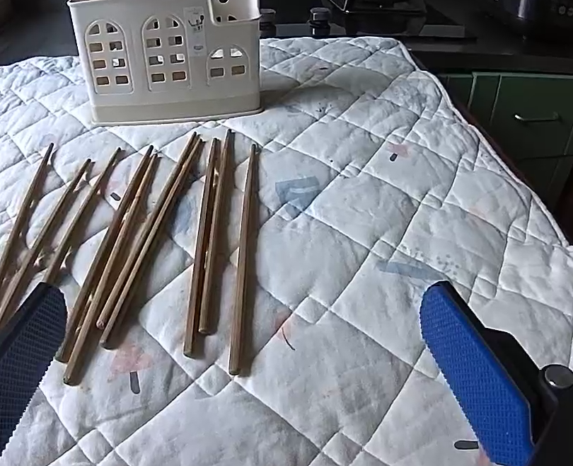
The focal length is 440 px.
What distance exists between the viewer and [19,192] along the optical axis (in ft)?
1.147

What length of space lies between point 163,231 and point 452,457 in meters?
0.254

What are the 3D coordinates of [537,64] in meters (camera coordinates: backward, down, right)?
(-0.752, -0.322, 0.537)

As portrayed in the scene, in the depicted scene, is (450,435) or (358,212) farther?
(358,212)

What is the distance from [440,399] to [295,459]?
88 millimetres

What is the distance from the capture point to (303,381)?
0.787ft

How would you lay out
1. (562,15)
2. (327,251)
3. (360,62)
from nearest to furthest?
1. (327,251)
2. (360,62)
3. (562,15)

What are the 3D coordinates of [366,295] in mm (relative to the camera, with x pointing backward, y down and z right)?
(-287, 42, 53)

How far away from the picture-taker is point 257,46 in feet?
1.373

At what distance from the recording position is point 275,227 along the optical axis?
0.334 metres

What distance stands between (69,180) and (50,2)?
3.127 ft

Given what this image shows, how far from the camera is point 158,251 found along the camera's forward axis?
12.22 inches

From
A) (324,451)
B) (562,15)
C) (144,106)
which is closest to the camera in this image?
(324,451)

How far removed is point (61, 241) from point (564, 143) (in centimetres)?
105.9

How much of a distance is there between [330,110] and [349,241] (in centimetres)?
20.6

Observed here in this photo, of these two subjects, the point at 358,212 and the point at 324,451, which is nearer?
the point at 324,451

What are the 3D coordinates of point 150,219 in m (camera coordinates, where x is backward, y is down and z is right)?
(-0.327, -0.009, -0.105)

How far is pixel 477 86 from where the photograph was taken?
761 millimetres

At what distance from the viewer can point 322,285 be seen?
0.963 feet

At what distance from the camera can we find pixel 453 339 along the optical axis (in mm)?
99

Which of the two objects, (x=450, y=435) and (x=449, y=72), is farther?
(x=449, y=72)

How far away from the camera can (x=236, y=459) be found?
0.203 m

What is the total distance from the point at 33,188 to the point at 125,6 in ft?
0.643
